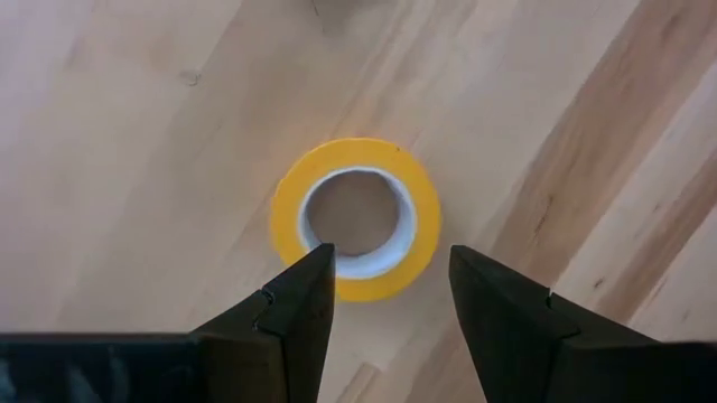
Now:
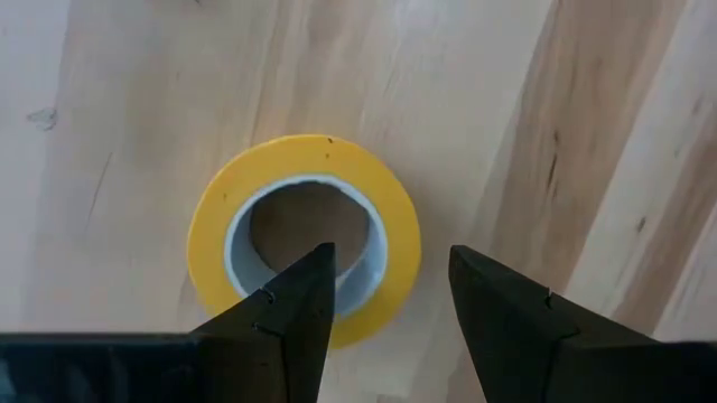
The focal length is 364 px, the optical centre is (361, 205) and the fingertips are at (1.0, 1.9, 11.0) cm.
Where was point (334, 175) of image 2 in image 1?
[391, 172]
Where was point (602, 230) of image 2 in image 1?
[569, 277]
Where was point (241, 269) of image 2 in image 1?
[306, 228]
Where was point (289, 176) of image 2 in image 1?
[360, 165]
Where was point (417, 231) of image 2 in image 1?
[438, 227]
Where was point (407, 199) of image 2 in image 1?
[437, 204]
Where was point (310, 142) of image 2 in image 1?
[381, 146]
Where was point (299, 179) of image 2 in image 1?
[367, 169]
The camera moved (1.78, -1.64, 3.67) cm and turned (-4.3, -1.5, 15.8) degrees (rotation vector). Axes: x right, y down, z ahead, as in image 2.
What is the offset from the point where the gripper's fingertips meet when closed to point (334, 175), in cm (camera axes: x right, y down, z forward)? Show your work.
Same point in image 1: (391, 172)
Lens distortion: small
Without the rotation = (391, 172) rotated by (4.3, 1.5, -15.8) degrees = (387, 136)
Shift in x = 387 - 334 = 53 px
Pixels from centre = 387 - 361 = 26 px
Depth = (focal length * move right - pixels from centre * move ahead) / shift = (364 * 1.78 - 26 * 3.67) / 53 = (647.92 - 95.42) / 53 = 552.5 / 53 = 10.4 cm
Right of the camera = (x - centre x) * depth / focal length = (334 - 361) * 10.4 / 364 = -0.8 cm
Down from the camera = (y - centre y) * depth / focal length = (175 - 205) * 10.4 / 364 = -0.9 cm
From the fingertips = (right, down, depth) - fingertips = (-0.8, -0.9, 10.4) - (1.0, 1.9, 11.0) = (-1.8, -2.8, -0.6) cm
Between the fingers? no
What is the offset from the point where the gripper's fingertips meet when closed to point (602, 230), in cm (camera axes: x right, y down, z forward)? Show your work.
Same point in image 1: (569, 277)
Lens distortion: small
Without the rotation = (569, 277) rotated by (4.3, 1.5, -15.8) degrees = (589, 189)
Shift in y = 189 - 230 = -41 px
Pixels from centre = 189 - 205 = -16 px
Depth = (focal length * move down - pixels from centre * move ahead) / shift = (364 * (-1.64) - (-16) * 3.67) / (-41) = (-596.96 - (-58.72)) / (-41) = -538.24 / (-41) = 13.1 cm
Right of the camera = (x - centre x) * depth / focal length = (602 - 361) * 13.1 / 364 = 8.7 cm
Down from the camera = (y - centre y) * depth / focal length = (230 - 205) * 13.1 / 364 = 0.9 cm
From the fingertips = (right, down, depth) - fingertips = (8.7, 0.9, 13.1) - (1.0, 1.9, 11.0) = (7.7, -1.0, 2.1) cm
Between the fingers? no
